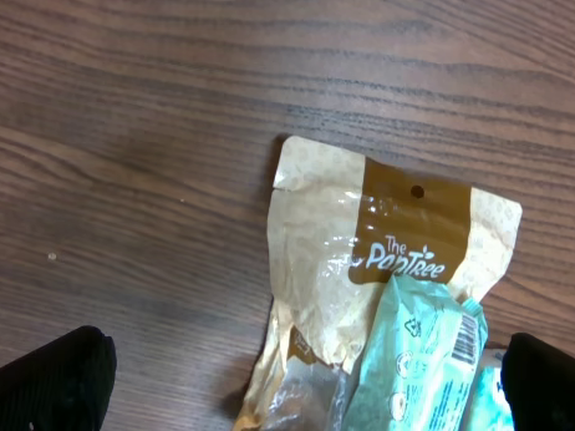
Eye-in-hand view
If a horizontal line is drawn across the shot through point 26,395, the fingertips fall above it.
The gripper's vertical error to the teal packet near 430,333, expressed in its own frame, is 7 cm down.
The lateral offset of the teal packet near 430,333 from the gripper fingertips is 6 cm right.
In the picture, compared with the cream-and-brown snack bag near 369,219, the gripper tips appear lower.
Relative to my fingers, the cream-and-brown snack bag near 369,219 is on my right.
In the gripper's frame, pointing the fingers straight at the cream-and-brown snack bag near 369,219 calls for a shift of 3 cm right and 2 cm down.
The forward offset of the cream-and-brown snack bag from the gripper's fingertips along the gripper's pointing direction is 11 cm.
